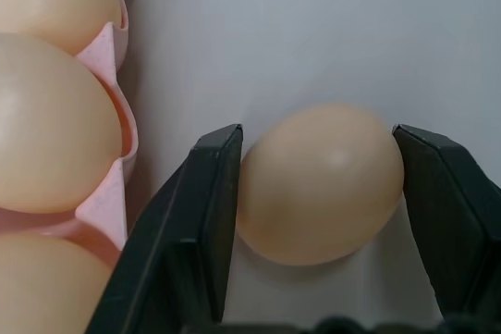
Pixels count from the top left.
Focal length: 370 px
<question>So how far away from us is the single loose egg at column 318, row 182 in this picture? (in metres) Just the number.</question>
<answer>0.082</answer>
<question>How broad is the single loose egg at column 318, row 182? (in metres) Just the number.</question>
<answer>0.040</answer>
